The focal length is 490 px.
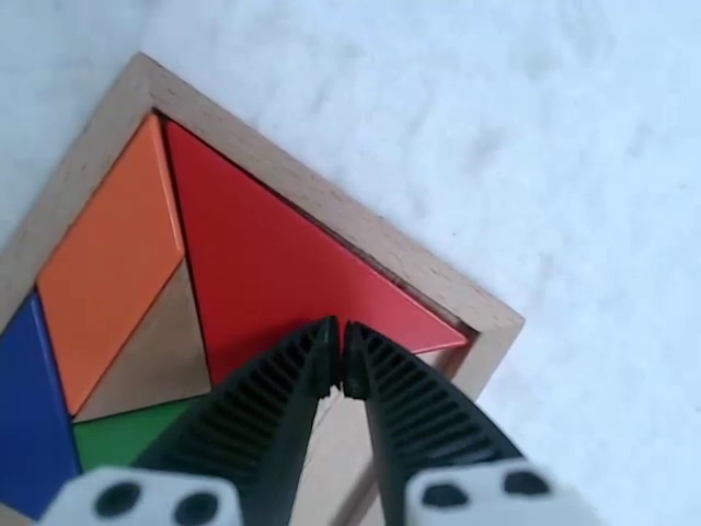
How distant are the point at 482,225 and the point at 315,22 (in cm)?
7.3

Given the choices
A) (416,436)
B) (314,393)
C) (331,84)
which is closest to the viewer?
(416,436)

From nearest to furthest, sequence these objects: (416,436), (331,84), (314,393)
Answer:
(416,436)
(314,393)
(331,84)

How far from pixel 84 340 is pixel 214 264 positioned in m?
0.037

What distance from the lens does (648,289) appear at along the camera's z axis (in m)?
0.156

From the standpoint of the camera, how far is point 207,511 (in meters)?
0.072

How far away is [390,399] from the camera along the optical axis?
97 mm

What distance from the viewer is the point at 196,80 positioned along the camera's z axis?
0.426 feet

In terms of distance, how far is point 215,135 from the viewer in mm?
127

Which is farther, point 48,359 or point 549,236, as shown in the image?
point 549,236

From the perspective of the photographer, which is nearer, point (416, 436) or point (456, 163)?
point (416, 436)

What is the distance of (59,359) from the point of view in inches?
4.96

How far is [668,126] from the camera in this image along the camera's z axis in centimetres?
15.3

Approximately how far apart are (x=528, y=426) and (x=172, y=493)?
0.375 feet

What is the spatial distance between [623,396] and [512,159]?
0.083 metres

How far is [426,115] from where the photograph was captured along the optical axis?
14.1cm

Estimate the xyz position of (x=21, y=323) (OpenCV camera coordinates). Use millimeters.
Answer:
(-84, 15, 124)

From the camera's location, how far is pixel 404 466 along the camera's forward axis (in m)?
0.081

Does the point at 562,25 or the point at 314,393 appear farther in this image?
the point at 562,25

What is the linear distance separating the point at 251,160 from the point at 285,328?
0.045 metres

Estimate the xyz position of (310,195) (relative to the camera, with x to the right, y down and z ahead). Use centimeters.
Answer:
(-1.3, -1.8, 13.1)

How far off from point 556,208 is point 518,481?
0.313ft

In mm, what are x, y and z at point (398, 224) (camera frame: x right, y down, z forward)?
(11, -11, 141)
